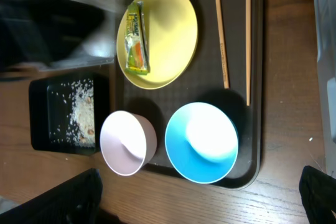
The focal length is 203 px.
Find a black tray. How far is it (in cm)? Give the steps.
Pixel: (42, 118)
Edge pixels: (68, 73), (71, 153)
Size in pixels = √((71 − 68)² + (153 − 73)²) = 80 px
Real size ≈ 20.2 cm
Depth = focal length × real size ÷ size in pixels = 203 × 20.2 ÷ 80 = 51.3 cm
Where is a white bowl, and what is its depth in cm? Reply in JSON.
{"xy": [127, 143], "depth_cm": 41.1}
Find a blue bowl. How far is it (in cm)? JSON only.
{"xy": [201, 143], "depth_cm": 34.1}
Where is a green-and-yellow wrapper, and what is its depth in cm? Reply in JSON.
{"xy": [137, 38], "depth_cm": 38.6}
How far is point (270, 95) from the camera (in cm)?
29.3
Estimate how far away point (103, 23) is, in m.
0.268
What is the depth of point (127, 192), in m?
0.430
